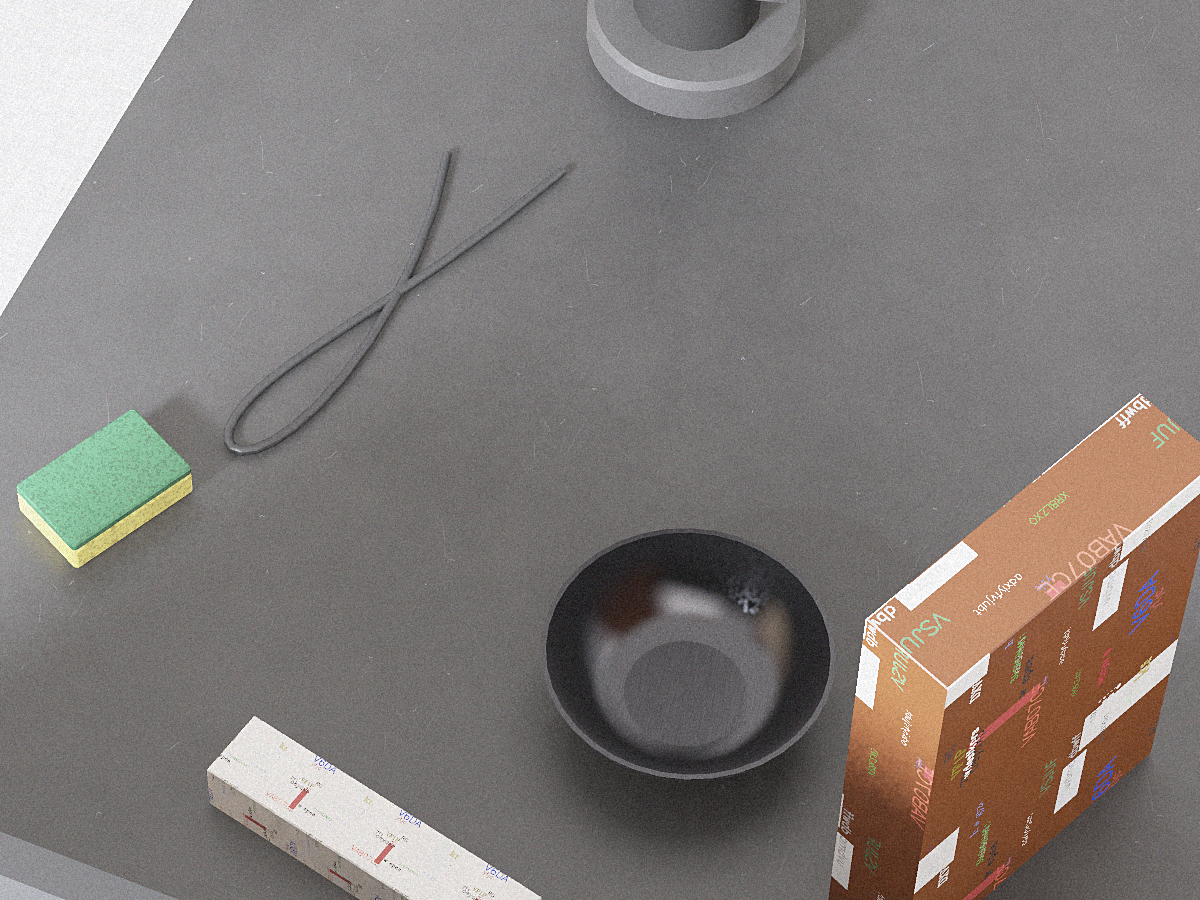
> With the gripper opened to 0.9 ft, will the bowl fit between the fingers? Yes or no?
yes
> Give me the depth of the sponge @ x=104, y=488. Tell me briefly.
8 ft from the camera.
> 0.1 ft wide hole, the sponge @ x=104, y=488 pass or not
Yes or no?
no
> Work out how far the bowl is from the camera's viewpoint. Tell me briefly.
Depth: 8 ft.
